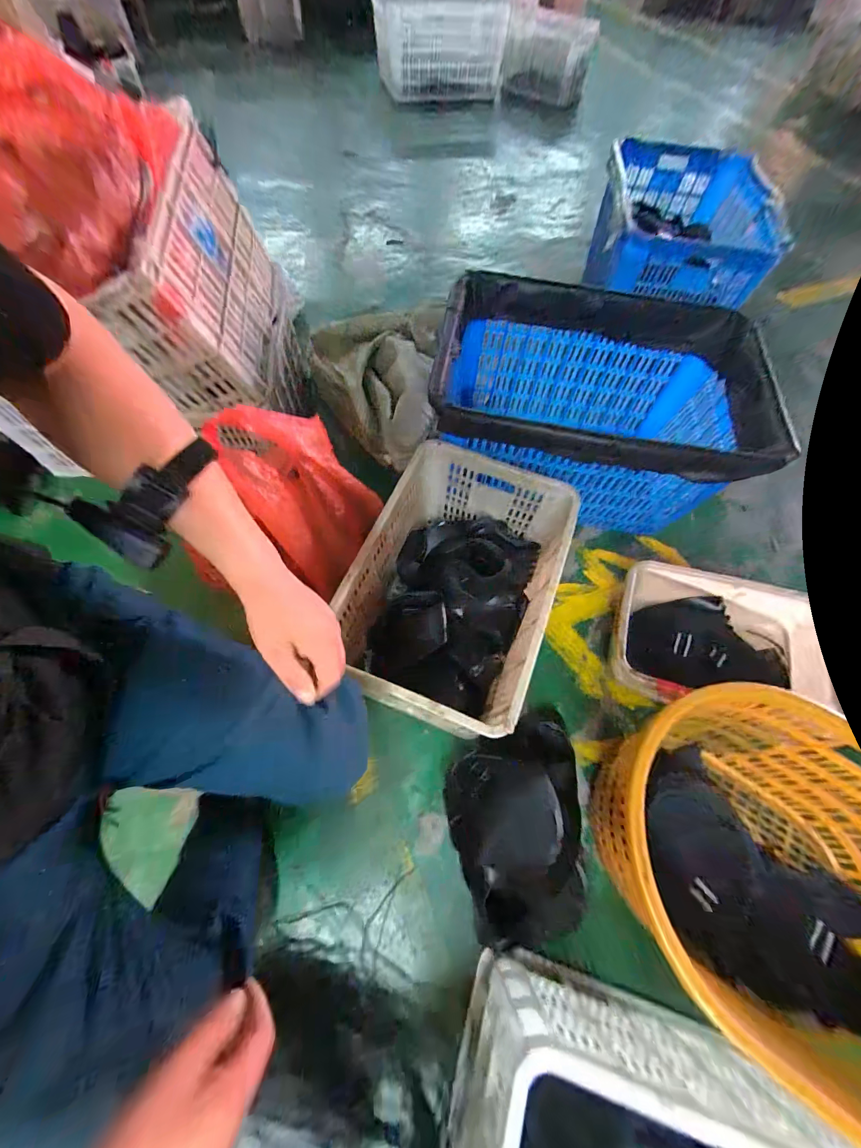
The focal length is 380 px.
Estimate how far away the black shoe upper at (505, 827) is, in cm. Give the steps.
Edge pixels: (526, 711), (558, 938)
Real size ~ 44.5 cm
Size in pixels = sqrt((558 - 526)**2 + (938 - 711)**2) = 229 px
Depth = focal length * real size / size in pixels = 380 * 44.5 / 229 = 73.8 cm
